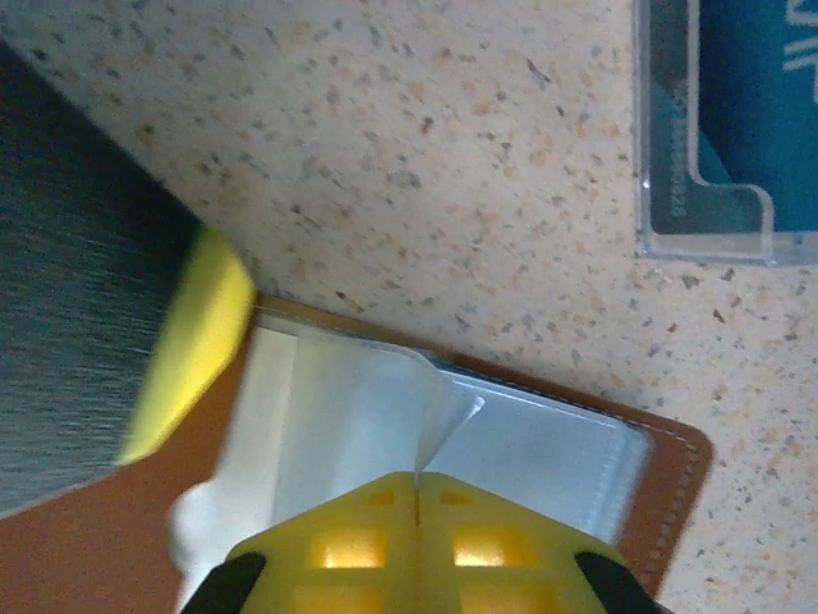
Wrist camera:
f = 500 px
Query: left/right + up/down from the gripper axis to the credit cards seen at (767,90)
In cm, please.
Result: 6.3 cm right; 6.9 cm up
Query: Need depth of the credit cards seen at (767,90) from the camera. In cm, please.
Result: 8.9 cm
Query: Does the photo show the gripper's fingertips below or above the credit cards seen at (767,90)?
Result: below
